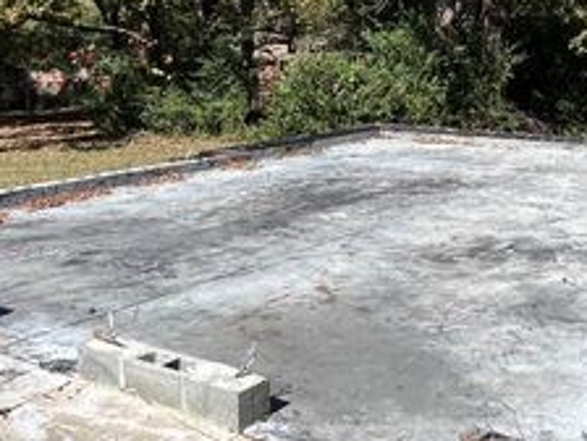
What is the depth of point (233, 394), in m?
3.65
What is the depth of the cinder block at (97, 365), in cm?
402.0
